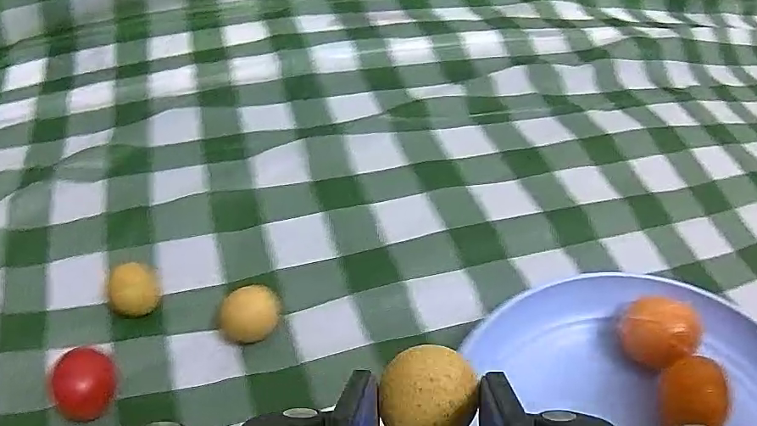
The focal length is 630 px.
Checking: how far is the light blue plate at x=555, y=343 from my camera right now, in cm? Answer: Estimated at 29.9 centimetres.
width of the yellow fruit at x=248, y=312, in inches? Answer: Somewhere near 1.2 inches.
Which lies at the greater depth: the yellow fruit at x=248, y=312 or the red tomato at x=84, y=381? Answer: The more distant is the yellow fruit.
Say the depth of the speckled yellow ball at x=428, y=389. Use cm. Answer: Somewhere near 14.4 centimetres.
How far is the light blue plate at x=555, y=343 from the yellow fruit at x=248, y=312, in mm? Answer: Estimated: 146 millimetres.
